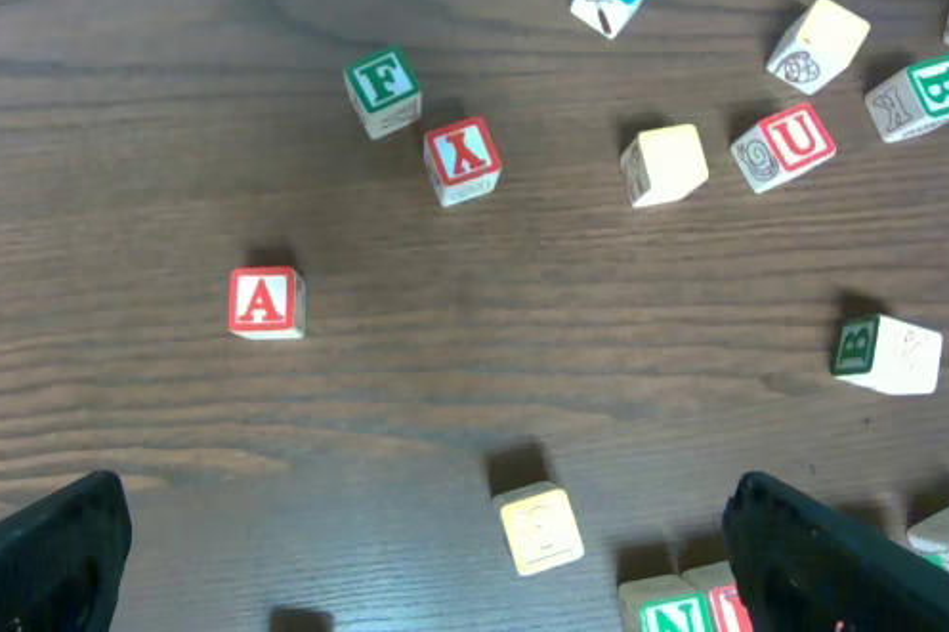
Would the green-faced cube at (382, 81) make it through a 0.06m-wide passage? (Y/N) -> Y
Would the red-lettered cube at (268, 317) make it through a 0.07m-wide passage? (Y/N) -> Y
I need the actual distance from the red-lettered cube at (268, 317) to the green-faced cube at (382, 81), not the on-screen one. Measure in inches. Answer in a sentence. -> The red-lettered cube at (268, 317) and the green-faced cube at (382, 81) sit about 5.1in from each other.
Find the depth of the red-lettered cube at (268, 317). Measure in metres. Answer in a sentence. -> From where the picture was taken, the red-lettered cube at (268, 317) is about 0.286m away.
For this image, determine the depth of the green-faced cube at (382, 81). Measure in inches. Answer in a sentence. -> The green-faced cube at (382, 81) sits 12.1in from the camera.
